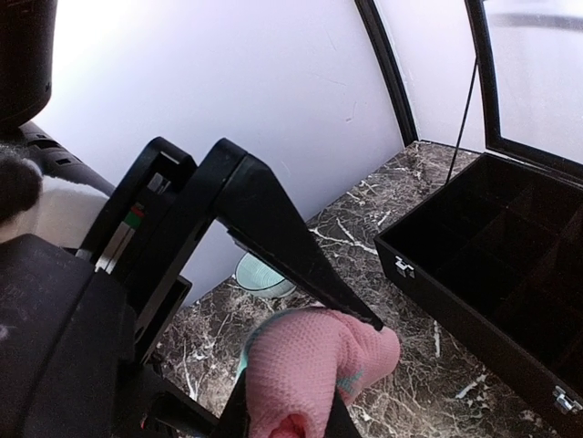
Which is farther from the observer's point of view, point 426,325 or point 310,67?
point 310,67

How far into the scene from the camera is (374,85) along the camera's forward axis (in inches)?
25.65

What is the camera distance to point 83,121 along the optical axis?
1.397 feet

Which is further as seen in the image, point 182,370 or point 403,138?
point 403,138

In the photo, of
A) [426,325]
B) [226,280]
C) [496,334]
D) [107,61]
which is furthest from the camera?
[226,280]

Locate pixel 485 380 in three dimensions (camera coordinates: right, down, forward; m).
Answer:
(0.208, 0.164, 0.245)

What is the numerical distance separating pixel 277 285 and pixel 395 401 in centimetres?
35.8

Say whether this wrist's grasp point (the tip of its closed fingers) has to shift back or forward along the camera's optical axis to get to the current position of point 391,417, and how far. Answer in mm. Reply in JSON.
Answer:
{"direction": "back", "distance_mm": 29}

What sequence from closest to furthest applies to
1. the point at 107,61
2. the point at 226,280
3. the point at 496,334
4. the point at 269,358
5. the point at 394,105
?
1. the point at 269,358
2. the point at 496,334
3. the point at 107,61
4. the point at 226,280
5. the point at 394,105

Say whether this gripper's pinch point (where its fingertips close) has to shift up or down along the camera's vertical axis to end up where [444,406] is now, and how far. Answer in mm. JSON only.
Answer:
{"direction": "down", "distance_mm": 136}

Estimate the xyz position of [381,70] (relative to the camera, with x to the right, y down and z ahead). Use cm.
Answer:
(22.9, -34.6, 64.7)

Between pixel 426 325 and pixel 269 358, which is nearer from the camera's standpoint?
pixel 269 358

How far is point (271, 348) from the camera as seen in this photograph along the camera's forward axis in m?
0.080

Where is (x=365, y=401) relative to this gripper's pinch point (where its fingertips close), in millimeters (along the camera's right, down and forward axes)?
(88, 143, 195)

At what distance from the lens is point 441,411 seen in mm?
244

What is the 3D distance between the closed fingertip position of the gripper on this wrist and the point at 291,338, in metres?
0.023

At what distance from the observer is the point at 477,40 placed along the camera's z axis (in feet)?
1.041

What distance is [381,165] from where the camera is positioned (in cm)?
72.2

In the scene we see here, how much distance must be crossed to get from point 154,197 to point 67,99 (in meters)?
0.487

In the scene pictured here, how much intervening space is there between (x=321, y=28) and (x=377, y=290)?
0.510 m

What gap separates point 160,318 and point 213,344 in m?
0.370

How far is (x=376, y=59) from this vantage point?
63.3 cm

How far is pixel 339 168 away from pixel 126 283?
629 mm

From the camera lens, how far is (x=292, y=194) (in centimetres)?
64.2

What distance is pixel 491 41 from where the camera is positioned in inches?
12.00

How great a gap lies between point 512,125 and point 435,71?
0.250m

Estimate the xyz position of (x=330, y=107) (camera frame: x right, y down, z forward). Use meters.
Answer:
(0.099, -0.234, 0.619)
